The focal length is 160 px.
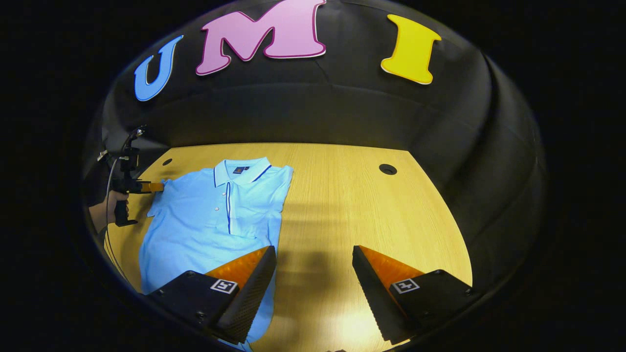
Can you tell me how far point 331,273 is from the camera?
0.635 feet

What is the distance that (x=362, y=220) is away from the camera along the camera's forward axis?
27.0 cm

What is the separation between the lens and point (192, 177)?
369mm

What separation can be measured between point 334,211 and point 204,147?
59.1cm

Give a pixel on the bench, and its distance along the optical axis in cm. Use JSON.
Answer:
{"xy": [343, 205], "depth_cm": 30.2}

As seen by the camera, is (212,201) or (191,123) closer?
(212,201)

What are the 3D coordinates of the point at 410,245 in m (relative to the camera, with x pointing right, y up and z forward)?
(0.170, -0.132, 0.217)

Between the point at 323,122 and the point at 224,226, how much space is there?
40.1 cm

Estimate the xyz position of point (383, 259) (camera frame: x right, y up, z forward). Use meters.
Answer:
(0.057, -0.074, 0.105)

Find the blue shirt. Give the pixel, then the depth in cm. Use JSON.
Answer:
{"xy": [210, 214], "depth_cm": 27.5}

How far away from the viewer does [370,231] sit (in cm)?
25.0

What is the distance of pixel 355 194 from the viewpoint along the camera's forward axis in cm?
32.8

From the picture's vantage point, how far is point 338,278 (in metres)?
0.185

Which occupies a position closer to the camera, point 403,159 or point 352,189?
point 352,189

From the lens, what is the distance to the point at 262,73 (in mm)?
292

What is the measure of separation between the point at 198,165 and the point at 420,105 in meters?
0.747

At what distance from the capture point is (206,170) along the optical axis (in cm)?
39.3

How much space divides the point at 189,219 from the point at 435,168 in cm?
77.5

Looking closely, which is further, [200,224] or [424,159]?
[424,159]
